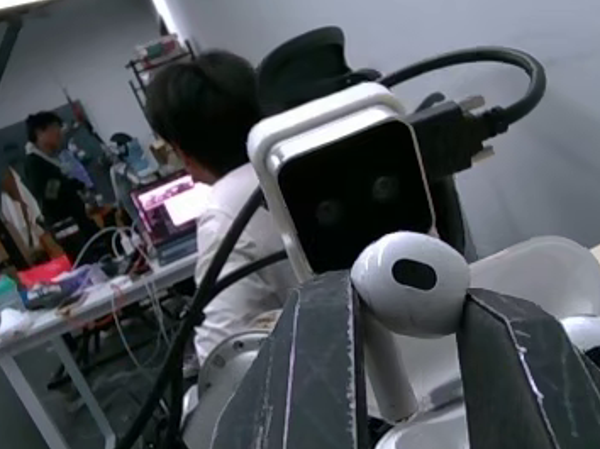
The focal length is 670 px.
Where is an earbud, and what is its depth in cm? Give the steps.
Pixel: (411, 278)
Edge pixels: (352, 268), (464, 297)
Span in pixels = sqrt((464 - 352)^2 + (297 - 268)^2) = 116 px
Actual span: about 1.7 cm
Depth = focal length * actual span / span in pixels = 670 * 1.7 / 116 = 9.8 cm
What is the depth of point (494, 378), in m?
0.078
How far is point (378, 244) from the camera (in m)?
0.102
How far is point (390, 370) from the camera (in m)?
0.106
